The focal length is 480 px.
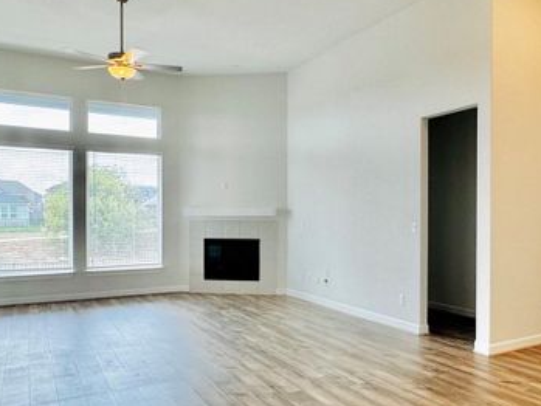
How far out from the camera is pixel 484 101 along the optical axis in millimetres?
4351

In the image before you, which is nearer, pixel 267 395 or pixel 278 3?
pixel 267 395

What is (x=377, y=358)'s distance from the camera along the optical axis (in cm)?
435

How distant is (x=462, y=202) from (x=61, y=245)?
630 centimetres

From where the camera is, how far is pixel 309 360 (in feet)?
14.6

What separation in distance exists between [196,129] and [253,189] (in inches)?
59.2

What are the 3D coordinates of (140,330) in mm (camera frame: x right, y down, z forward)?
(-1404, 1511, 6051)

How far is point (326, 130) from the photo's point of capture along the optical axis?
23.7 ft

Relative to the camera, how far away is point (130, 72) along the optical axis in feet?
18.4

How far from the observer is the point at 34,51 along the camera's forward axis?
841 centimetres

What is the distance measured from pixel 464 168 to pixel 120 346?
4739mm

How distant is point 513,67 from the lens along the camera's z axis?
4402mm

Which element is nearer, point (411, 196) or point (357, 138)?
point (411, 196)

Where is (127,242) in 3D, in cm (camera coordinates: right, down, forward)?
(-223, 69, 888)

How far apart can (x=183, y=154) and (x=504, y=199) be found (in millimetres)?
6119

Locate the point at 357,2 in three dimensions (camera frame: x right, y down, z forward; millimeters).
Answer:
(1071, -2310, 5540)

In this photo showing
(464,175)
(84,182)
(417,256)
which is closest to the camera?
(417,256)

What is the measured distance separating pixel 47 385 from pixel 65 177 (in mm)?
4908

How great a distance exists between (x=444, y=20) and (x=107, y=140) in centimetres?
594

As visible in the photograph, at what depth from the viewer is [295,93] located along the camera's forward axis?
8.31 meters

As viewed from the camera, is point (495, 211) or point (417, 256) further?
point (417, 256)

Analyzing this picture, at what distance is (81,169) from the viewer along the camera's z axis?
28.3 ft

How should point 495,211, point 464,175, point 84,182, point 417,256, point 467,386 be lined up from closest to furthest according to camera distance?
point 467,386 < point 495,211 < point 417,256 < point 464,175 < point 84,182
